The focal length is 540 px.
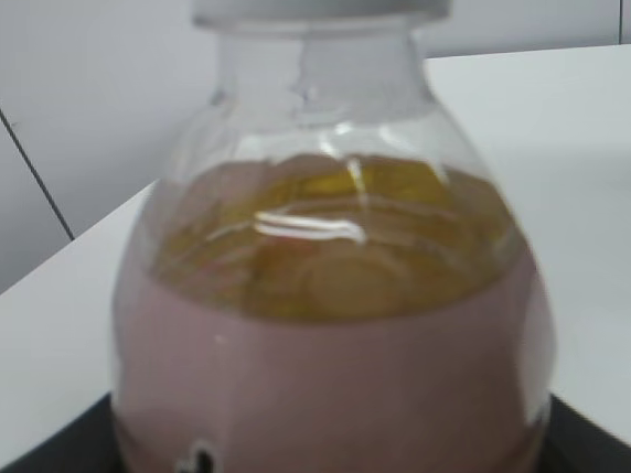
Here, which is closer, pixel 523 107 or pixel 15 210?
pixel 523 107

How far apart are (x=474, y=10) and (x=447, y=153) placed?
0.261 m

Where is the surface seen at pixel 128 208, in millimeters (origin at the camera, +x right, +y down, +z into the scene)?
(-180, -27, 521)

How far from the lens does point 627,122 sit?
0.421 meters

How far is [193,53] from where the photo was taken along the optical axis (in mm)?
668

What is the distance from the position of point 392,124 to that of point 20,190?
0.382m

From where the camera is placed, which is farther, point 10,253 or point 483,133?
point 10,253

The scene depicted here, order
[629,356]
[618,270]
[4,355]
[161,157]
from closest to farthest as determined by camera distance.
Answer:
1. [629,356]
2. [618,270]
3. [4,355]
4. [161,157]

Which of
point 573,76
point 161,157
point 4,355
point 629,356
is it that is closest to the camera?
point 629,356

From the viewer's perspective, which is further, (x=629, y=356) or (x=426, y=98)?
(x=426, y=98)

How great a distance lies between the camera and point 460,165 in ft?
1.412

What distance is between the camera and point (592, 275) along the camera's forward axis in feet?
0.988

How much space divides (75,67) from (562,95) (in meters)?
0.487

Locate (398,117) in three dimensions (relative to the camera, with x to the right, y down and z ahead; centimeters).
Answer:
(8.2, -11.7, 53.0)

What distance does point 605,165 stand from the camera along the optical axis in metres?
0.381

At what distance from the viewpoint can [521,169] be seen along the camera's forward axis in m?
0.405

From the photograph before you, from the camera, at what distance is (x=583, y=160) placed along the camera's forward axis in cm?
39.4

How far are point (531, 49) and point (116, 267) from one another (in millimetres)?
494

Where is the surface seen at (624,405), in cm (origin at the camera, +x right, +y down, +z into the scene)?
(13.1, 7.1, 23.6)

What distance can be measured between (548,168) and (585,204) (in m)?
0.054

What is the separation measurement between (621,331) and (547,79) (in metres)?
0.330

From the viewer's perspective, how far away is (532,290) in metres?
0.304

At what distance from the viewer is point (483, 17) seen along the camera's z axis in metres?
0.612
